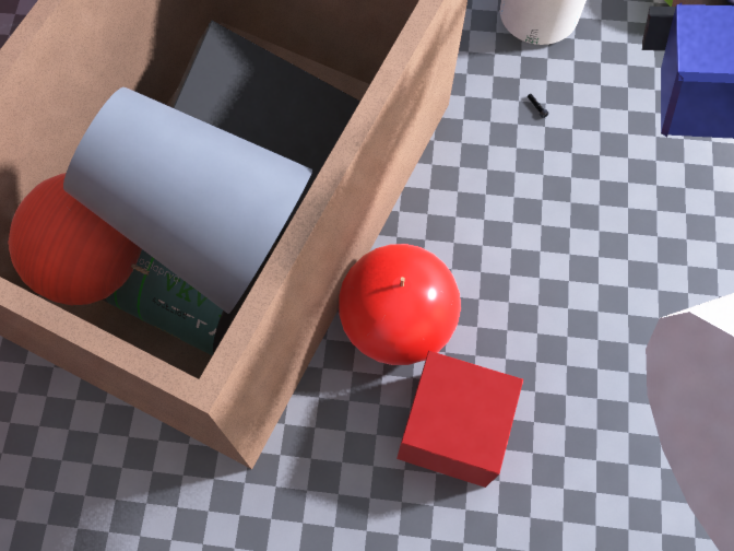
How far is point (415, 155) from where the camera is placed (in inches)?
23.58

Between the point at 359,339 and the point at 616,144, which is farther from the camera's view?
the point at 616,144

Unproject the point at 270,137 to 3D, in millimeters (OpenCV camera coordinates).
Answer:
(-63, -91, 556)

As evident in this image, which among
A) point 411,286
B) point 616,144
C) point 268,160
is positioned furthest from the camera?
point 616,144

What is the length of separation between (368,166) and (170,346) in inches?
7.66

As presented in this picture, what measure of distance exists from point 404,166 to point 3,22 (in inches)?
13.68

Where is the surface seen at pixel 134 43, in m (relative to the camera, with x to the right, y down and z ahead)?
(-0.152, -0.152, 0.553)

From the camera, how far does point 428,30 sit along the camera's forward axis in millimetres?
461

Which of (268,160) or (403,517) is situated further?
(403,517)

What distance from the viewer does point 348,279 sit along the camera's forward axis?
0.53 m

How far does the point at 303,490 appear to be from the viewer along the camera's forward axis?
1.756 feet

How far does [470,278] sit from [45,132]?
0.29m

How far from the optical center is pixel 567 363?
1.860 feet

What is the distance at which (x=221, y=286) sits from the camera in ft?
1.36

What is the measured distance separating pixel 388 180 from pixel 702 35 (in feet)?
0.81

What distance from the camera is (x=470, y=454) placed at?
1.599ft

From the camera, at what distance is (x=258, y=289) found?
40.3 cm
